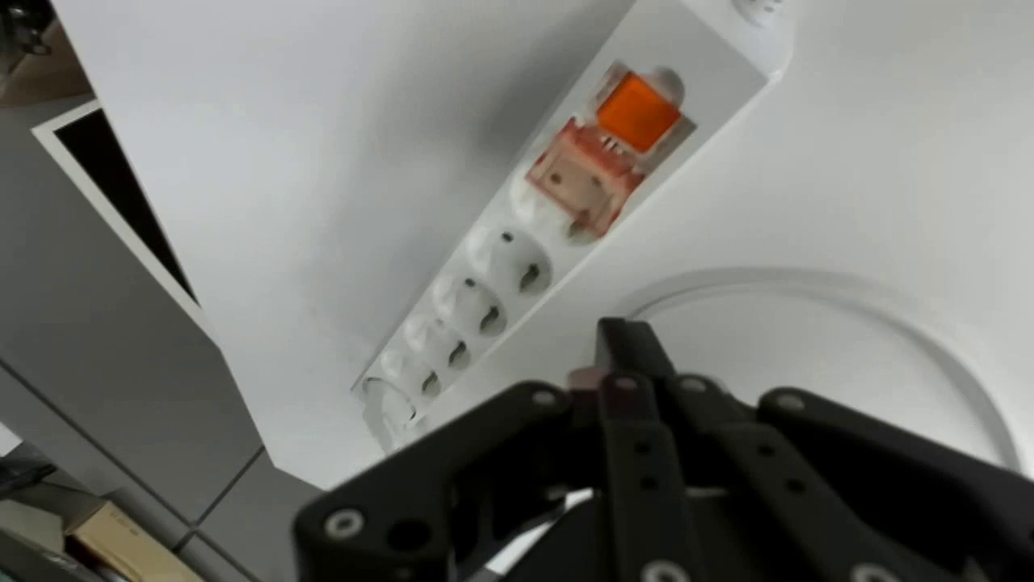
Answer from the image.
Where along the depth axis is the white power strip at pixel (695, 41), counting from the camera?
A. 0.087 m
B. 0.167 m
B
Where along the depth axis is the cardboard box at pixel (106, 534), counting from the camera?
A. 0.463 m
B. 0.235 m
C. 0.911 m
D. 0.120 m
C
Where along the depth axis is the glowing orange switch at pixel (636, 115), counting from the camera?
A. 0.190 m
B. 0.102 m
A
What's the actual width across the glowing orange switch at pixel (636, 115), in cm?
2.1 cm.
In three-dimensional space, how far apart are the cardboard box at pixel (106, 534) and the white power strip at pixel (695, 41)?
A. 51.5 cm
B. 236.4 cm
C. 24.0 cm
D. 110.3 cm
D
